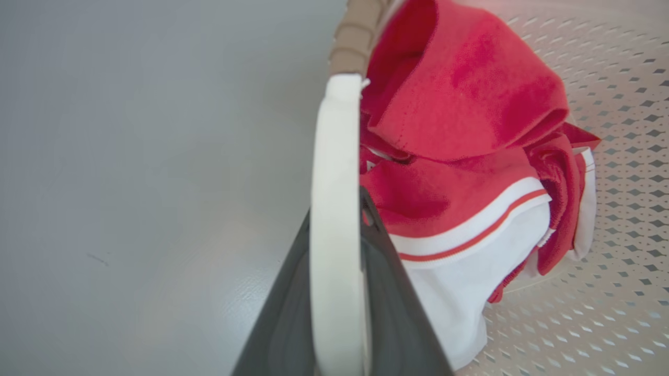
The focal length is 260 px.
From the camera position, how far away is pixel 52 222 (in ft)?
0.700

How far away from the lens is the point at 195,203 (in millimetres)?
230

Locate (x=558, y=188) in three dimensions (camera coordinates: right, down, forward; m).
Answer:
(0.145, 0.006, 0.159)

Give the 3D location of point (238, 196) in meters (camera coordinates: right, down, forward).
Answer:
(-0.089, 0.016, 0.236)

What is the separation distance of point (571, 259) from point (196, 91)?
14.47 inches

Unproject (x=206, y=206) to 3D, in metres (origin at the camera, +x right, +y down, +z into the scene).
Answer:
(-0.117, 0.025, 0.232)

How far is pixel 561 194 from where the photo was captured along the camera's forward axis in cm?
16.0

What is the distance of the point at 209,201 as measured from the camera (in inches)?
9.14

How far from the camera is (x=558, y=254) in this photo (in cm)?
18.5

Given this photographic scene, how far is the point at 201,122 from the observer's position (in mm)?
229

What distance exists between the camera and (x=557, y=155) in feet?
0.525

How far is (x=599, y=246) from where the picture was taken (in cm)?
20.5

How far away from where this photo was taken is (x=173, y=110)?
0.739ft
